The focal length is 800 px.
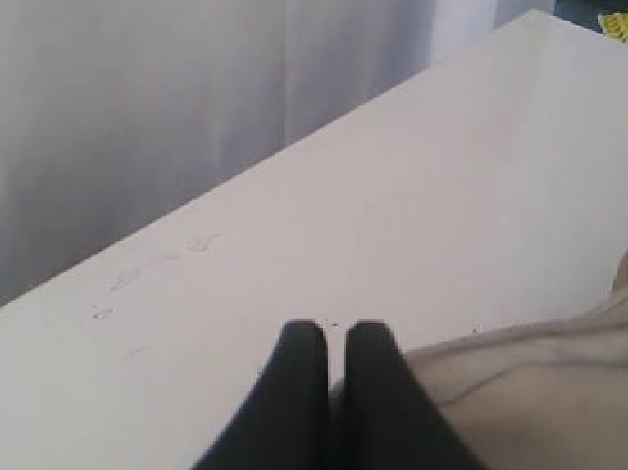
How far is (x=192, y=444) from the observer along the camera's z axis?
38.2cm

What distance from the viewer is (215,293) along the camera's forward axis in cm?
45.8

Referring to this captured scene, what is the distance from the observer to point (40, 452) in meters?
0.38

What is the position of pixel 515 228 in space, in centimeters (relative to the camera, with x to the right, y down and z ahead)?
(12.8, -0.4, 51.3)

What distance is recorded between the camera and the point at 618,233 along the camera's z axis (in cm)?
51.3

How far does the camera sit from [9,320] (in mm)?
438

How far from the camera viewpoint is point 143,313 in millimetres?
444

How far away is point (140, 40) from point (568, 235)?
296 millimetres

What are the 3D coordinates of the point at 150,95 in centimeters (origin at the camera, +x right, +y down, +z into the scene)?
(-10.9, -9.2, 53.0)

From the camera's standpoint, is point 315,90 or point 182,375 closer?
point 182,375

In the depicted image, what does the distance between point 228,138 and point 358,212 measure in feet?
0.47

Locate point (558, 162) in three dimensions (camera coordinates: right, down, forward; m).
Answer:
(0.175, -0.052, 0.572)

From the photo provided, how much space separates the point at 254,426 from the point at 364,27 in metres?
0.63

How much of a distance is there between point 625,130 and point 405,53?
23.7 centimetres

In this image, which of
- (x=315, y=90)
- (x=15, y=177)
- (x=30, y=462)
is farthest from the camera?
(x=315, y=90)

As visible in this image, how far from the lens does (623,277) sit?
0.48m

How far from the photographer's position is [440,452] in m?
0.08

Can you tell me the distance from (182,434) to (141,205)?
0.751 feet

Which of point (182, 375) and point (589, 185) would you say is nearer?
point (182, 375)

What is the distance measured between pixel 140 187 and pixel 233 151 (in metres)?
0.09

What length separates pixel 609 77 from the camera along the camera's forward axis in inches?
26.64

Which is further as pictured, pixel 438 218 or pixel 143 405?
pixel 438 218

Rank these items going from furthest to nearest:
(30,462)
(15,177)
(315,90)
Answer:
(315,90) > (15,177) > (30,462)
